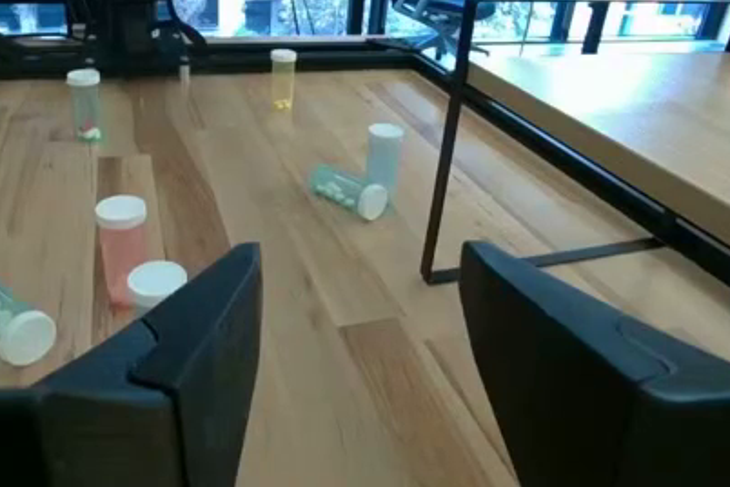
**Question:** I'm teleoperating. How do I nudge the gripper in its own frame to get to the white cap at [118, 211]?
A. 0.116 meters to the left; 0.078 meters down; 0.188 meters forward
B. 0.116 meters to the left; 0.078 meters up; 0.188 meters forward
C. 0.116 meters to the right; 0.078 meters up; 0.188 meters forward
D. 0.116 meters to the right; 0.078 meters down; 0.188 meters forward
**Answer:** A

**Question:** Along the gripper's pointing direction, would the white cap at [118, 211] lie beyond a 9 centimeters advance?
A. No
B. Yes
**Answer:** B

